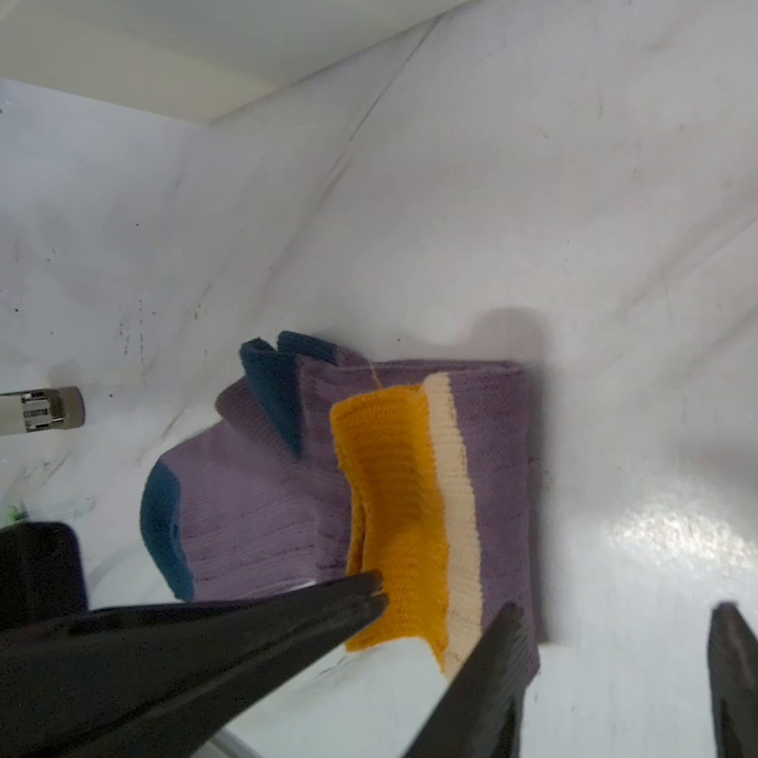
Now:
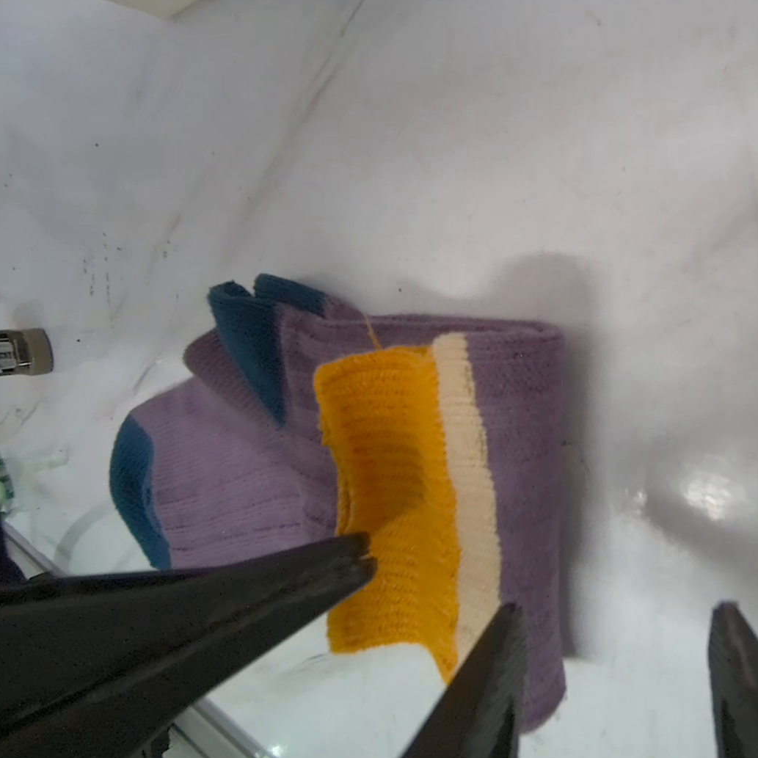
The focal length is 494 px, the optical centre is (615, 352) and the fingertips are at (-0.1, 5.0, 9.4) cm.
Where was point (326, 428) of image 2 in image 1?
[341, 454]
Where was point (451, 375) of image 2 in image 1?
[438, 405]
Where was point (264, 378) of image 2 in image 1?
[285, 418]
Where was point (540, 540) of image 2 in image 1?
[512, 534]
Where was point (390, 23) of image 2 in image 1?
[390, 131]
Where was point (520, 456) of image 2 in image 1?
[493, 466]
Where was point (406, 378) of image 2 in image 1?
[403, 410]
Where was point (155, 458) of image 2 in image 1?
[182, 498]
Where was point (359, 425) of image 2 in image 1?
[367, 451]
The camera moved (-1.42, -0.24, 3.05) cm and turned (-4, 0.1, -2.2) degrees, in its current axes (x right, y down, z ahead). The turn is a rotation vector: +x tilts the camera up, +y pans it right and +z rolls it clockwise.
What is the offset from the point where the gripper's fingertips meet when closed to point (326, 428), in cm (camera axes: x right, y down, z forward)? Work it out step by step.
Same point in image 1: (341, 454)
Lens distortion: small, but non-square pixels can throw off triangulation
Depth by eye: about 12.0 cm
Right of the camera = (x - centre x) * depth / focal length = (326 - 615) * 12.0 / 494 = -7.0 cm
Down from the camera = (y - centre y) * depth / focal length = (428 - 352) * 12.0 / 494 = 1.8 cm
From the fingertips = (right, down, depth) - fingertips = (-7.0, 1.8, 12.0) - (-0.1, 5.0, 9.4) = (-6.9, -3.2, 2.6) cm
If I closed now, would that point be between the fingertips? no
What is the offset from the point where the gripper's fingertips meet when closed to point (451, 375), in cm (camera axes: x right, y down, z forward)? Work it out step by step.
Same point in image 1: (438, 405)
Lens distortion: small, but non-square pixels can throw off triangulation
Depth by eye: about 10.2 cm
Right of the camera = (x - centre x) * depth / focal length = (451 - 615) * 10.2 / 494 = -3.4 cm
Down from the camera = (y - centre y) * depth / focal length = (375 - 352) * 10.2 / 494 = 0.5 cm
From the fingertips = (right, down, depth) - fingertips = (-3.4, 0.5, 10.2) - (-0.1, 5.0, 9.4) = (-3.3, -4.5, 0.8) cm
If I closed now, would that point be between the fingertips? no
